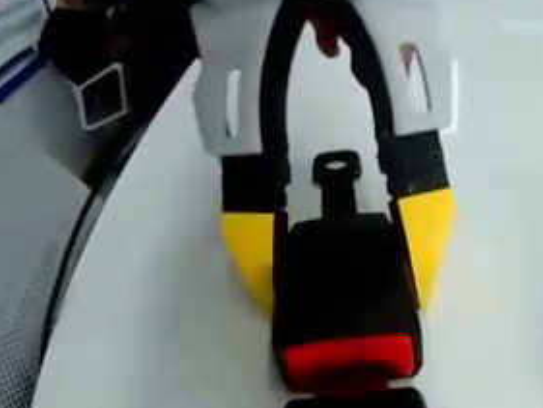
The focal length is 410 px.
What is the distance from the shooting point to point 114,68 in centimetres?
155.2

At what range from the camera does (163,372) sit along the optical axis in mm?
167

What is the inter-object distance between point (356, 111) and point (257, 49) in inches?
6.63

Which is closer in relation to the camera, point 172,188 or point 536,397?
point 536,397

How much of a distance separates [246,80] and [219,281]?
0.099m

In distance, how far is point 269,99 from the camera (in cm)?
15.7

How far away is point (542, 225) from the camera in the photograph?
6.89 inches

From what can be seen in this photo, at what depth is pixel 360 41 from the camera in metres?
0.146

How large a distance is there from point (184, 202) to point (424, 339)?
6.83 inches

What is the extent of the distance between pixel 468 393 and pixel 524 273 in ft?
0.219

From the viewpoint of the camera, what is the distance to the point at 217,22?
146mm

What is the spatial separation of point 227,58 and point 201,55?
1.1 centimetres

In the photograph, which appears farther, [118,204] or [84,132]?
[84,132]

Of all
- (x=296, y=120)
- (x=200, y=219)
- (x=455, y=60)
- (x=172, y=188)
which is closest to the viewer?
(x=200, y=219)

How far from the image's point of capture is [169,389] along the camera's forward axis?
0.159 meters

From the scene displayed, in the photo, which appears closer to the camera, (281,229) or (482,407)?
(482,407)

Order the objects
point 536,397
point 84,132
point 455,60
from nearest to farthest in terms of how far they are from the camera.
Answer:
point 536,397 → point 455,60 → point 84,132

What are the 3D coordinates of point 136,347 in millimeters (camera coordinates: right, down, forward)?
(-68, 65, 182)

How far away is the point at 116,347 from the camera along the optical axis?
185 millimetres

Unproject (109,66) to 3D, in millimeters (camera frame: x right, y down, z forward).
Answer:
(-673, -581, 1522)

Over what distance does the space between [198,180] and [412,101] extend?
170 mm

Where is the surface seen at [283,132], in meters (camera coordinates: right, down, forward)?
(0.004, -0.029, 0.165)

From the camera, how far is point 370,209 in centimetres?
21.1
